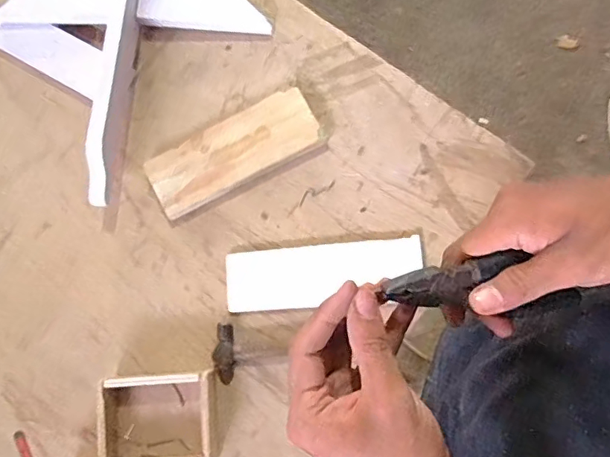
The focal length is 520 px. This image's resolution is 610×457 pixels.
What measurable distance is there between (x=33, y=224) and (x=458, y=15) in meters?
1.262

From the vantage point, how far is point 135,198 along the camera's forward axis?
66.2 centimetres

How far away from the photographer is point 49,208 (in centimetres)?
66.5

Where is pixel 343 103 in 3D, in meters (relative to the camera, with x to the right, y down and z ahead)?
(0.051, -0.163, 0.673)

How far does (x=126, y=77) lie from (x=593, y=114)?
1.228 metres

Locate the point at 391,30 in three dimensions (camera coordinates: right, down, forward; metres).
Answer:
(0.249, -0.570, 1.486)

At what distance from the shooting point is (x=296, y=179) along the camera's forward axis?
0.657m

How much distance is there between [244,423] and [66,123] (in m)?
0.445

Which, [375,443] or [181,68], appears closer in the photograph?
[375,443]

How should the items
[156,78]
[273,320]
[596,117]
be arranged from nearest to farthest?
[273,320]
[156,78]
[596,117]

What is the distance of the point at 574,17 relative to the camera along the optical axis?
1.414m

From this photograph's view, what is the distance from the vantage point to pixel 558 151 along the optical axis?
4.463 ft

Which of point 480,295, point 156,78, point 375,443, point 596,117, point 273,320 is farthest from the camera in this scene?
point 596,117

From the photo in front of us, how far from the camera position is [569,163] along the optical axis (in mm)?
1341

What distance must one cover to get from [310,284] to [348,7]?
1.122 m

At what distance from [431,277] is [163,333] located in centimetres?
42.1

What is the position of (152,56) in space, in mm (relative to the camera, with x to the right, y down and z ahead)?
(-206, -232, 696)

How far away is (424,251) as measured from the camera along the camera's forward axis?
0.625 m

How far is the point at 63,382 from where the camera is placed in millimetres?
632

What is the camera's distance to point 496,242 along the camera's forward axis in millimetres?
316

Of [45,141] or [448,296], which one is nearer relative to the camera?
[448,296]

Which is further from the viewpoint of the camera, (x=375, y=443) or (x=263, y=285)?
(x=263, y=285)

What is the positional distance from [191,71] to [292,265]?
299mm
